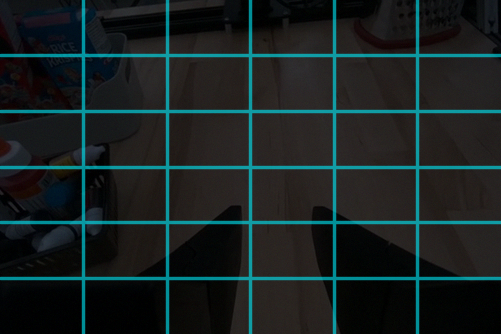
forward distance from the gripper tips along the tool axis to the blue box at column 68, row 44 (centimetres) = 26.7
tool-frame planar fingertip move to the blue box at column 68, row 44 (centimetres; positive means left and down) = [21.8, -7.3]
